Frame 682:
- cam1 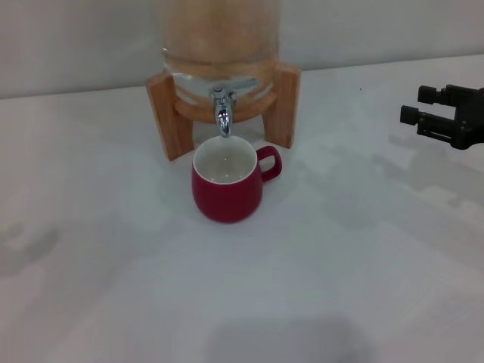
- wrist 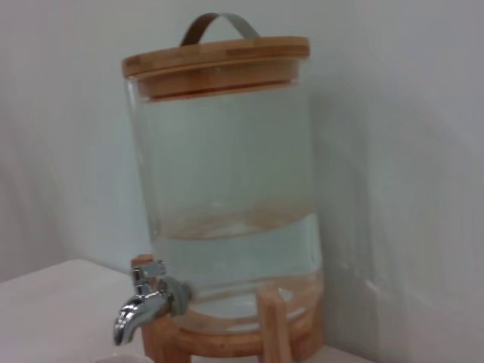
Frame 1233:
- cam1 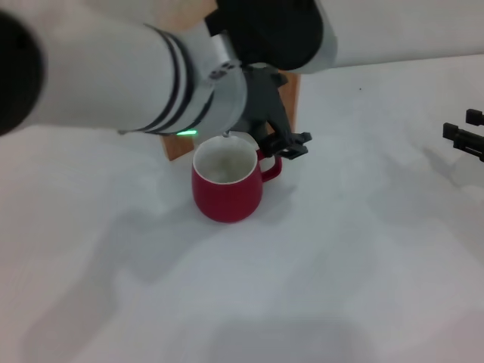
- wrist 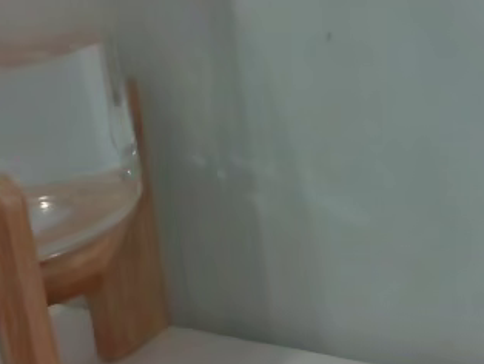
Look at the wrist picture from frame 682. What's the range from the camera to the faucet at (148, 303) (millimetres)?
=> 359 millimeters.
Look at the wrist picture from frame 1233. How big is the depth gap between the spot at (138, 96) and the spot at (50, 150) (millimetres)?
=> 130 millimeters.
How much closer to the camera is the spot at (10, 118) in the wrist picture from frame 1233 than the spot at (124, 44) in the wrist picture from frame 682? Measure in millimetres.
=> 306 millimeters.
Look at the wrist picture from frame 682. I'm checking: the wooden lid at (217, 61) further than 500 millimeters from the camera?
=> No.
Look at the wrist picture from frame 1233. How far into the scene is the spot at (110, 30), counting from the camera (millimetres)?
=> 395 millimeters.
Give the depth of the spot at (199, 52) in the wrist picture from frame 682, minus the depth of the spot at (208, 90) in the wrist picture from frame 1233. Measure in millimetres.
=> -159 millimeters.
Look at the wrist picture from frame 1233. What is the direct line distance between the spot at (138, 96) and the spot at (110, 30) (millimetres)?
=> 111 millimeters.
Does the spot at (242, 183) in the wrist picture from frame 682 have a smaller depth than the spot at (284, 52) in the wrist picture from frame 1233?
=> Yes.
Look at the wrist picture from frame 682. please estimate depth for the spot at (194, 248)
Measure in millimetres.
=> 368 millimeters.
